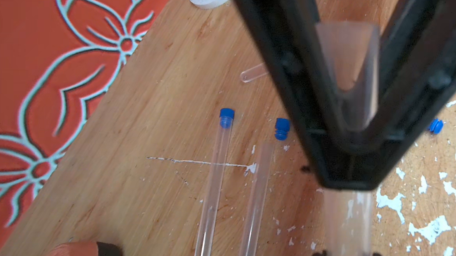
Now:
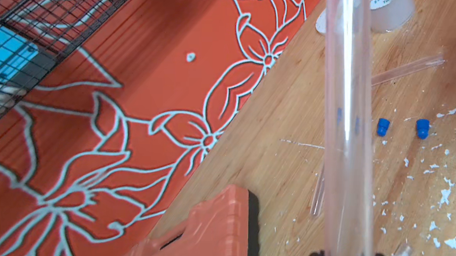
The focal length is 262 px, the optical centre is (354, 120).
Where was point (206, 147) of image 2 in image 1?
[39, 179]
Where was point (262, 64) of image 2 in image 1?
[117, 51]
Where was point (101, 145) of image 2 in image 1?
out of view
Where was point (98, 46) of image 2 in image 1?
out of view
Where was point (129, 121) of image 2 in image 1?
out of view
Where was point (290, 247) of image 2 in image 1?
out of view
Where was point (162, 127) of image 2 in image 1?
out of view
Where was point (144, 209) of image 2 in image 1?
out of view
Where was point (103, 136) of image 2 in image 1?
out of view
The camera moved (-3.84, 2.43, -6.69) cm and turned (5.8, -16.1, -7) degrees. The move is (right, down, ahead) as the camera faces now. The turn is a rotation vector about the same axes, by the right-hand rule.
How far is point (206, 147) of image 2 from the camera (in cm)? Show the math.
In image 1: (39, 179)
Lens distortion: small
With the camera's turn undone = (39, 179) rotated by (-5.8, 16.1, 7) degrees = (168, 163)
Disparity in x = 168 - 206 = -38 px
Pixels from centre = 168 - 354 = -186 px
Depth = (focal length * move right - pixels from centre * move ahead) / disparity = (262 * (-3.84) - (-186) * (-6.69)) / (-38) = (-1006.08 - 1244.34) / (-38) = -2250.42 / (-38) = 59.2 cm
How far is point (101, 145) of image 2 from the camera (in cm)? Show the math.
In image 1: out of view, so can't triangulate
Depth by eye: about 46.5 cm
